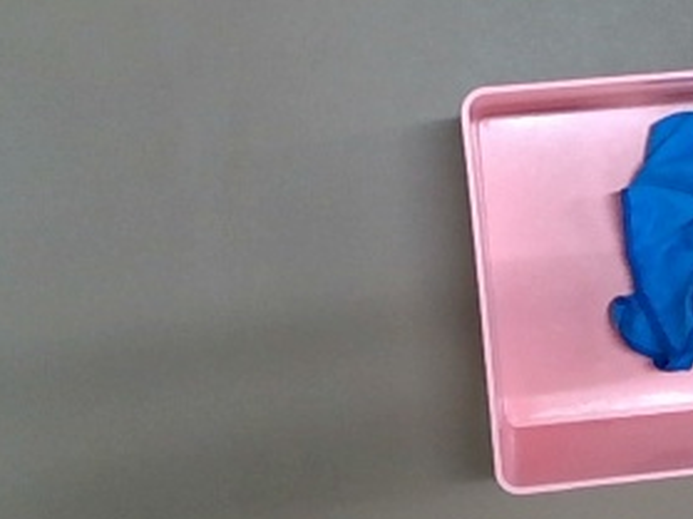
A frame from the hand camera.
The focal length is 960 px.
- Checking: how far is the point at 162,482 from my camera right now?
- 69.5 cm from the camera.
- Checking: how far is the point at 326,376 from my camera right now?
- 67.3 cm from the camera.
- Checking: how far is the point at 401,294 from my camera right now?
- 66.0 cm from the camera.
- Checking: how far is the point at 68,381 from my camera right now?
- 69.3 cm from the camera.
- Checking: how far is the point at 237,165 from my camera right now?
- 66.3 cm from the camera.
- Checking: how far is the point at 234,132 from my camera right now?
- 66.0 cm from the camera.
